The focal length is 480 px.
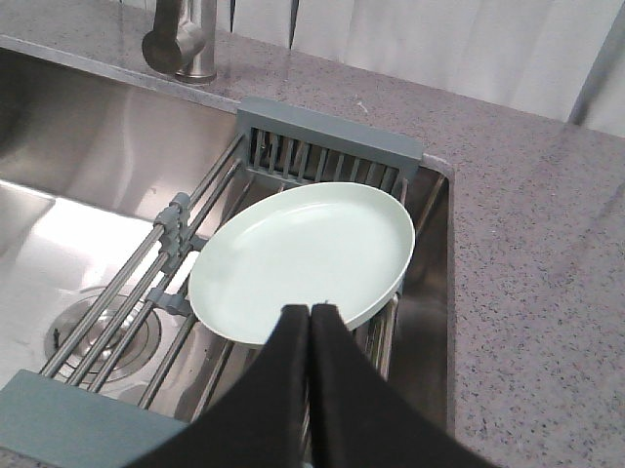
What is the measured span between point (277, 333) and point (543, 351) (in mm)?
278

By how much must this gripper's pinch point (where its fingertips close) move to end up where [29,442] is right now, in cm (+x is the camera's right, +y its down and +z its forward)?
(-12.4, 6.6, 9.7)

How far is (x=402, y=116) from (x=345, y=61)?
5.34 inches

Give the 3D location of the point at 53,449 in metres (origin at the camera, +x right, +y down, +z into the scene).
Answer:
(-0.113, 0.099, 0.216)

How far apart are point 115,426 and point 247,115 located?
0.34 m

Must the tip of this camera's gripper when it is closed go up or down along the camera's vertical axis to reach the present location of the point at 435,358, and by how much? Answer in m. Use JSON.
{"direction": "down", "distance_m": 0.057}

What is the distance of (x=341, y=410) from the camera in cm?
7.4

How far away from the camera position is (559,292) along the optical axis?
1.212ft

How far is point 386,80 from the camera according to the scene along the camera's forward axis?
24.39 inches

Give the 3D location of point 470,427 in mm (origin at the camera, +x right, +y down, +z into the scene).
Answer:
(86, 112, 270)

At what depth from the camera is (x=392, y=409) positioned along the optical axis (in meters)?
0.08

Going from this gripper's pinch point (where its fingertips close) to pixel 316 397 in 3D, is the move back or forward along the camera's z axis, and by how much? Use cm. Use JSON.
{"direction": "back", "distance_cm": 3.0}

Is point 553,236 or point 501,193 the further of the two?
point 501,193

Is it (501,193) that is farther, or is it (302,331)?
(501,193)

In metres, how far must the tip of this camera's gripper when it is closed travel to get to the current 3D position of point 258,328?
0.24

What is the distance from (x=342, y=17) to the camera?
0.60 metres

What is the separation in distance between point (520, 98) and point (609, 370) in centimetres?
38.9

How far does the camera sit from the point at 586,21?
54.2cm

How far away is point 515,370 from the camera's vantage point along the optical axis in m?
0.31

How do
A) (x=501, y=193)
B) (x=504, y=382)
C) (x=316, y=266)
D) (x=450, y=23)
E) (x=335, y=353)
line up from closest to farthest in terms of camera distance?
(x=335, y=353)
(x=504, y=382)
(x=316, y=266)
(x=501, y=193)
(x=450, y=23)

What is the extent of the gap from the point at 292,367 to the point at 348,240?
1.075ft

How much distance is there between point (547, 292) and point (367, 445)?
0.34 meters

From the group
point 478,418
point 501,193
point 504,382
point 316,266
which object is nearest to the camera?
point 478,418

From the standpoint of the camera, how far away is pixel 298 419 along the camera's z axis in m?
0.07

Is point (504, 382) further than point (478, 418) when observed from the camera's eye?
Yes

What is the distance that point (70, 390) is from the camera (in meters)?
0.24

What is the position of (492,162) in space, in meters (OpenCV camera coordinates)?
(0.185, -0.062, 0.507)
